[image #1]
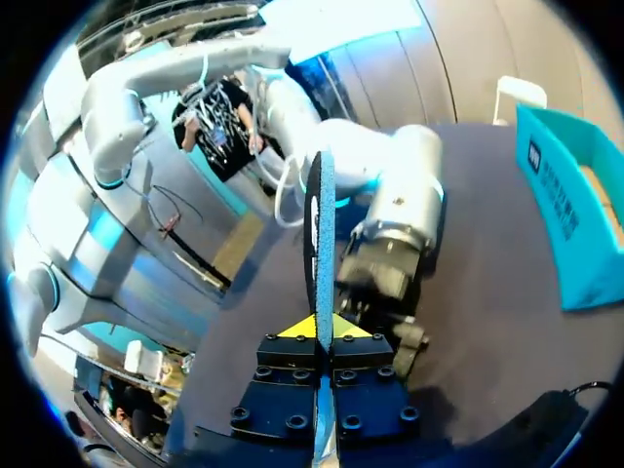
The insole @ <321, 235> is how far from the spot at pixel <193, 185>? 239.6 cm.
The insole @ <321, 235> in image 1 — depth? 8.6 cm.
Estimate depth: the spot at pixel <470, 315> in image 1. 20.4 cm.
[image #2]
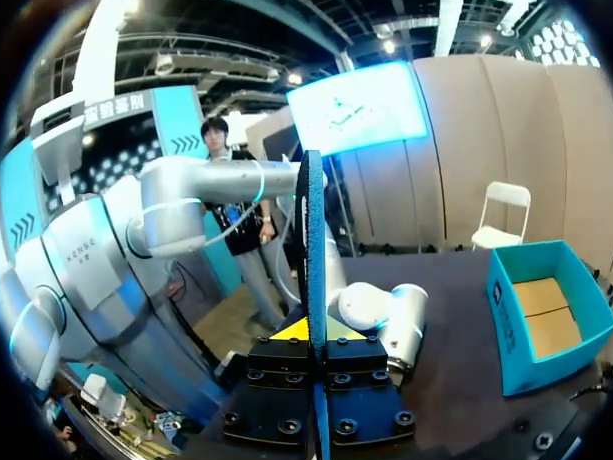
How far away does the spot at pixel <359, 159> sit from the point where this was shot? 197.6 cm.
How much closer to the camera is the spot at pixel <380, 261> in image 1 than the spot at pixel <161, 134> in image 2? 156.5 cm.
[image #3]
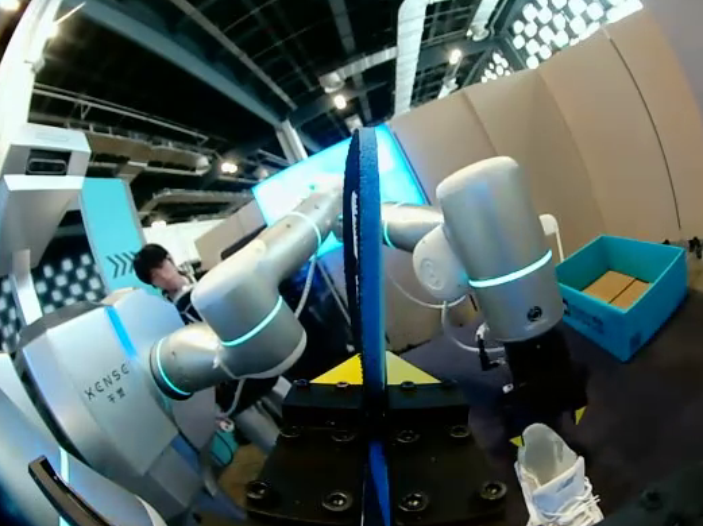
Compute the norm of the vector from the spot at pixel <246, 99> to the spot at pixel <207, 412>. 456.2 cm.
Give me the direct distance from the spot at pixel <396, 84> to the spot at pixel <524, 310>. 586.6 cm.
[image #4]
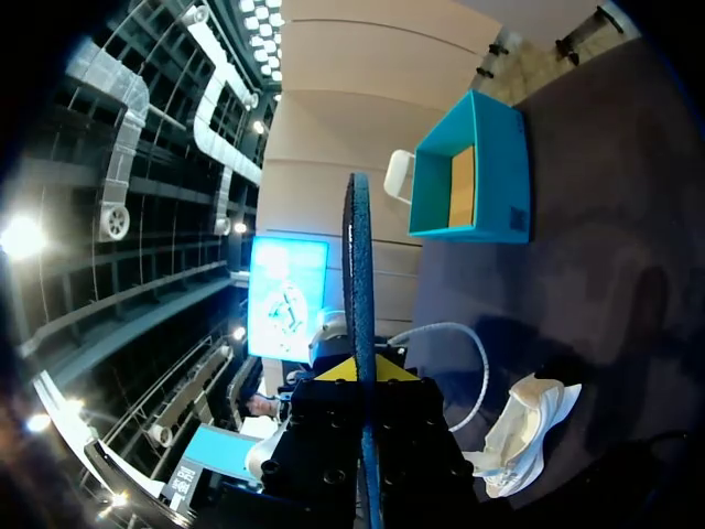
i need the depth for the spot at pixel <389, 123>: 185.9 cm.
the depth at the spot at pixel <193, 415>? 348.3 cm.
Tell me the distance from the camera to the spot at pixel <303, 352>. 185.3 cm.
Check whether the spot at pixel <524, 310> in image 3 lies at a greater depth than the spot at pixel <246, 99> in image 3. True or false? False.
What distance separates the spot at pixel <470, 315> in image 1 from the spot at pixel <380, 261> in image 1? 15.0 cm.
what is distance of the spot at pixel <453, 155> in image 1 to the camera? 40.0 cm.
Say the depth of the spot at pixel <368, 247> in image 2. 239.0 cm.
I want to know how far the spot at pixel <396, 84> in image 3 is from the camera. 481.4 cm.
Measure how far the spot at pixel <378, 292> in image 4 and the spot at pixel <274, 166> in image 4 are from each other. 153.8 cm.
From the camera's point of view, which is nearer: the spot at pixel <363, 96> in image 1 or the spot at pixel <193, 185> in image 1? The spot at pixel <363, 96> in image 1.
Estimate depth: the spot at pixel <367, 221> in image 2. 225.9 cm.
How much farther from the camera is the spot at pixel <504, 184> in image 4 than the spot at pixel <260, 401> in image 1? 29.6 cm.
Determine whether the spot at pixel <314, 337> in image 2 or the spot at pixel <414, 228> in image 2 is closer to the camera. The spot at pixel <314, 337> in image 2.
